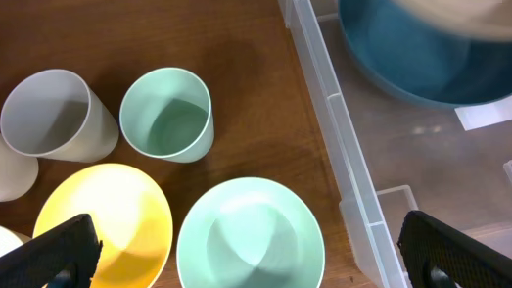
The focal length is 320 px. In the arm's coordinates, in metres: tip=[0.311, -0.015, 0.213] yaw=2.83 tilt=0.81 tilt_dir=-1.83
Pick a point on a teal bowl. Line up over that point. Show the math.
Teal bowl: pixel (250, 239)
Going straight down, the gripper lands at: (262, 233)
Gap right in the image ~ -0.012 m
Gap up in the image ~ -0.005 m
Image right, in the arm's axes = (cos(yaw), sin(yaw)) = (cos(2.83), sin(2.83)) = (-0.952, 0.307)
Image up, in the arm's axes = (-sin(yaw), cos(yaw)) = (-0.307, -0.952)
Move = gap right * image right + gap up * image up = -0.012 * (-0.952, 0.307) + (-0.005) * (-0.307, -0.952) = (0.013, 0.001) m
Target = tip + move = (0.311, -0.015) + (0.013, 0.001) = (0.324, -0.014) m
Distance to move = sqrt(0.013**2 + 0.001**2) = 0.013 m
Lined up before moving (within 0.02 m)? 0.013 < 0.02, so yes
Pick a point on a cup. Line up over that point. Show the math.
Cup: pixel (167, 127)
Going straight down, the gripper lands at: (262, 233)
Gap right in the image ~ -0.100 m
Gap up in the image ~ 0.105 m
Image right, in the arm's axes = (cos(yaw), sin(yaw)) = (cos(2.83), sin(2.83)) = (-0.952, 0.307)
Image up, in the arm's axes = (-sin(yaw), cos(yaw)) = (-0.307, -0.952)
Move = gap right * image right + gap up * image up = -0.100 * (-0.952, 0.307) + 0.105 * (-0.307, -0.952) = (0.063, -0.131) m
Target = tip + move = (0.311, -0.015) + (0.063, -0.131) = (0.374, -0.146) m
Distance to move = sqrt(0.063**2 + (-0.131)**2) = 0.145 m
Lined up before moving (within 0.02 m)? 0.145 >= 0.02, so no
